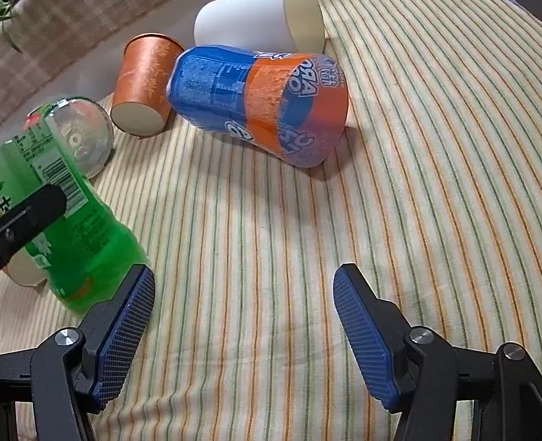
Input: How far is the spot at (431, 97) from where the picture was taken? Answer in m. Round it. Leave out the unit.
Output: 0.19
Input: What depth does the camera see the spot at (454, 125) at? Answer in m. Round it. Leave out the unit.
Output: 0.17
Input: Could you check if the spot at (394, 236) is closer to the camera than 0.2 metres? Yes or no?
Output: yes
